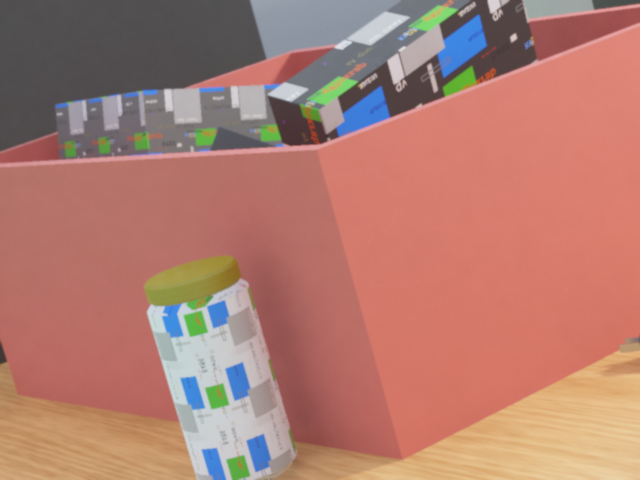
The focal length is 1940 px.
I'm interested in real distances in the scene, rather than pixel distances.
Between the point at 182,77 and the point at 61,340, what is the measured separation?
46.2cm

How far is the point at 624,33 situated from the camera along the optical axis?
1.424 meters

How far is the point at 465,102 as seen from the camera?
1340mm

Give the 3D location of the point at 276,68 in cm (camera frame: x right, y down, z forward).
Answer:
(-4.4, -17.3, 195.2)

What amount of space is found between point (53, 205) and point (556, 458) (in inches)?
22.02

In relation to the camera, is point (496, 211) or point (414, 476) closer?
point (414, 476)

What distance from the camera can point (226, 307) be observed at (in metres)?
1.320

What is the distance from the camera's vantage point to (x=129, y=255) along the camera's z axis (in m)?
1.534

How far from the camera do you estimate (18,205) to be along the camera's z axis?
5.475 feet

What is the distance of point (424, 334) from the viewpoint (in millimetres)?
1322

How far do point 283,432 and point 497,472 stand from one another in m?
0.182

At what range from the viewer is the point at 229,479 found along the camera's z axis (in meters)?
1.339

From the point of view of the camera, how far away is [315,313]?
4.395 feet

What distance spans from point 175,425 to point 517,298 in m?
0.334

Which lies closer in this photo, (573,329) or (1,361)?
(573,329)

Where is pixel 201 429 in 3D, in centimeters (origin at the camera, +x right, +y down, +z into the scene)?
(-8.2, 13.1, 133.6)

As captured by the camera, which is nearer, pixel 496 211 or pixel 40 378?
pixel 496 211
